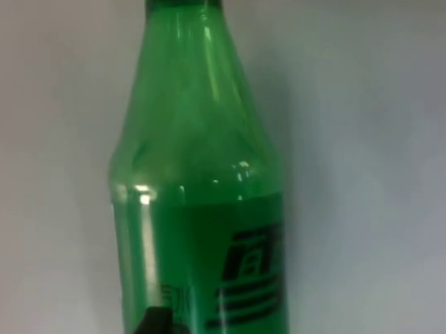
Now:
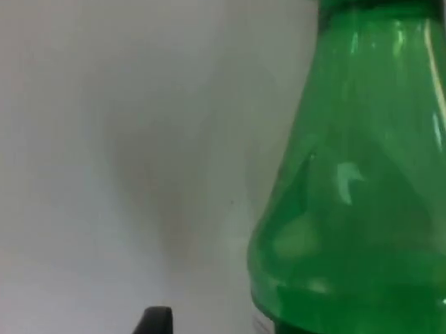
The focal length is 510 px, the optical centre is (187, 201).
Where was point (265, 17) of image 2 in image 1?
[144, 14]
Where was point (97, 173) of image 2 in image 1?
[31, 124]
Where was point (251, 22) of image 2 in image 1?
[134, 18]
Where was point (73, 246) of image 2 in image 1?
[15, 175]
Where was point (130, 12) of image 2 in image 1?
[51, 12]
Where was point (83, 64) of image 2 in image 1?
[20, 48]
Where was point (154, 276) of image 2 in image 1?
[72, 199]
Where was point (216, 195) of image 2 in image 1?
[114, 140]
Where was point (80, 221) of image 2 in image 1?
[19, 157]
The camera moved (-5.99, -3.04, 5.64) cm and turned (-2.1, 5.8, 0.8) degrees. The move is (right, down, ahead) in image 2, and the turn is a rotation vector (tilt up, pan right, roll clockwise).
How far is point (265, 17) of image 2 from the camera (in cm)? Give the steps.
Match in image 1: (144, 14)
Lens distortion: small
Corrected for the turn = (144, 14) rotated by (2.1, -5.8, -0.8) degrees = (88, -9)
Parallax in x = 88 - 265 = -177 px
Pixels from centre = 88 - 187 = -99 px
Depth = (focal length * move right - pixels from centre * move ahead) / parallax = (510 * (-5.99) - (-99) * 5.64) / (-177) = (-3054.9 - (-558.36)) / (-177) = -2496.54 / (-177) = 14.1 cm
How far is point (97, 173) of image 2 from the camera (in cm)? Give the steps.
Match in image 1: (31, 124)
Lens distortion: small
Corrected for the turn = (31, 124) rotated by (2.1, -5.8, -0.8) degrees = (-30, 104)
Parallax in x = -30 - 97 = -127 px
Pixels from centre = -30 - 187 = -217 px
Depth = (focal length * move right - pixels from centre * move ahead) / parallax = (510 * (-5.99) - (-217) * 5.64) / (-127) = (-3054.9 - (-1223.88)) / (-127) = -1831.02 / (-127) = 14.4 cm
